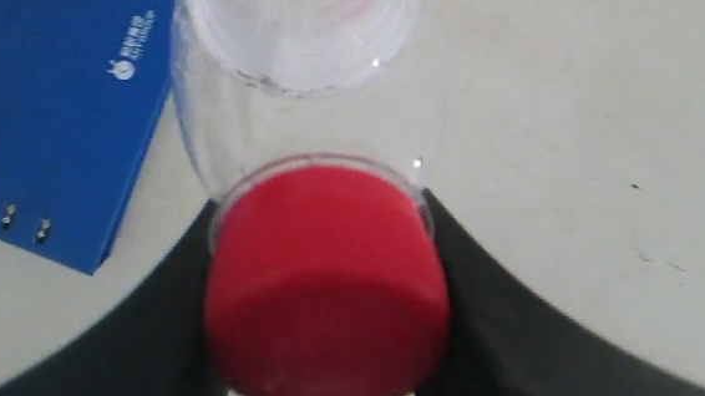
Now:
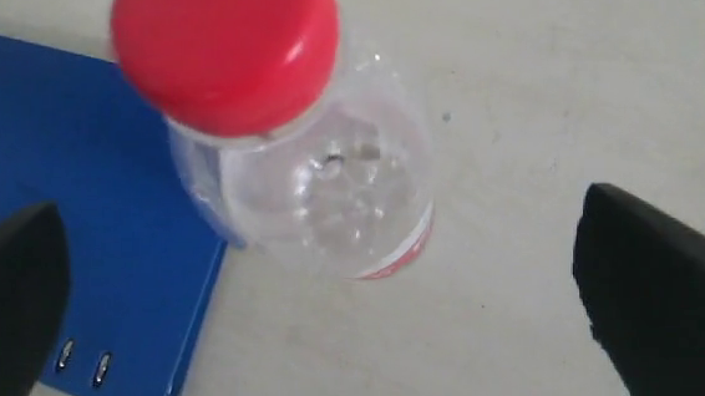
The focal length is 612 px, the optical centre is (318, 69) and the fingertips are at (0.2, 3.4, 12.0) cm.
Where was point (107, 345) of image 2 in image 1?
[45, 210]
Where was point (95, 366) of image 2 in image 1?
[36, 226]
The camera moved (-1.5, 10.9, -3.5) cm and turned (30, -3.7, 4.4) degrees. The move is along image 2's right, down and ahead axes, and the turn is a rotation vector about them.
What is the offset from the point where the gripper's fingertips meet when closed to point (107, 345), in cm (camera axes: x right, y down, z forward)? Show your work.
Match in image 1: (45, 210)
Lens distortion: small
Without the rotation = (45, 210) rotated by (-30, 3.7, -4.4) degrees = (39, 656)
Disparity in y = 656 - 345 = 311 px
Pixels from centre = 656 - 69 = 587 px
Depth = (focal length * move down - pixels from centre * move ahead) / disparity = (612 * 10.9 - 587 * (-3.5)) / 311 = (6670.8 - (-2054.5)) / 311 = 8725.3 / 311 = 28.1 cm
Right of the camera ≈ -9.5 cm
Down from the camera ≈ 12.5 cm
From the fingertips = (right, down, depth) - fingertips = (-9.5, 12.5, 28.1) - (0.2, 3.4, 12.0) = (-9.7, 9.1, 16.1) cm
Between the fingers? no
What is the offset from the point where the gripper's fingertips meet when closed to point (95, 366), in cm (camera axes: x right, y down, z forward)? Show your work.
Match in image 1: (36, 226)
Lens distortion: small
Without the rotation = (36, 226) rotated by (-30, 3.7, -4.4) degrees = (24, 685)
Disparity in y = 685 - 366 = 319 px
Pixels from centre = 685 - 69 = 616 px
Depth = (focal length * move down - pixels from centre * move ahead) / disparity = (612 * 10.9 - 616 * (-3.5)) / 319 = (6670.8 - (-2156)) / 319 = 8826.8 / 319 = 27.7 cm
Right of the camera ≈ -10.0 cm
Down from the camera ≈ 13.3 cm
From the fingertips = (right, down, depth) - fingertips = (-10.0, 13.3, 27.7) - (0.2, 3.4, 12.0) = (-10.2, 9.9, 15.7) cm
Between the fingers? no
